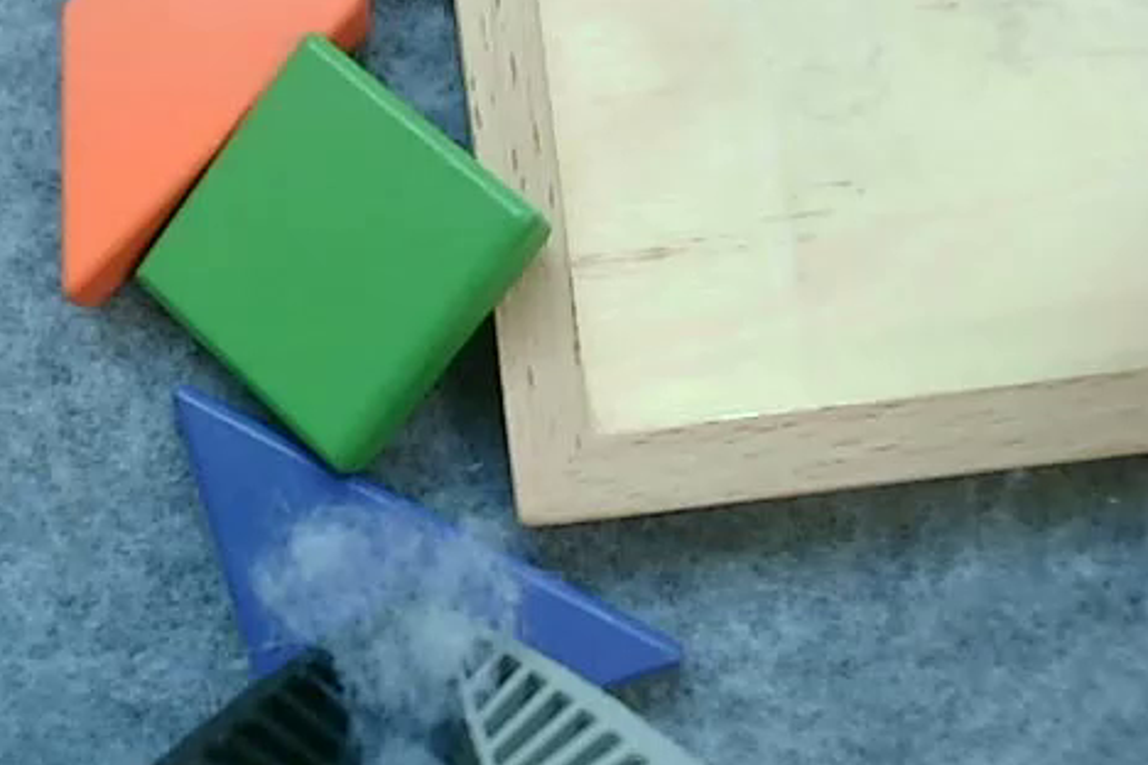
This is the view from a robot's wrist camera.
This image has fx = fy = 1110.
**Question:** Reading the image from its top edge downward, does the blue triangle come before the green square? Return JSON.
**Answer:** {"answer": "no"}

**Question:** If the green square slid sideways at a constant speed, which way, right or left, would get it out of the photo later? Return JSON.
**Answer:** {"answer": "right"}

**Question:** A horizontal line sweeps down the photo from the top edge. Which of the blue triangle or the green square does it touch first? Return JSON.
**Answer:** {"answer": "the green square"}

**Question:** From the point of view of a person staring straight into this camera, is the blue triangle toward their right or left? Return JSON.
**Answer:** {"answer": "right"}

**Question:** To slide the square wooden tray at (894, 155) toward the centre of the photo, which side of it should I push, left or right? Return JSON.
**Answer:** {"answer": "right"}

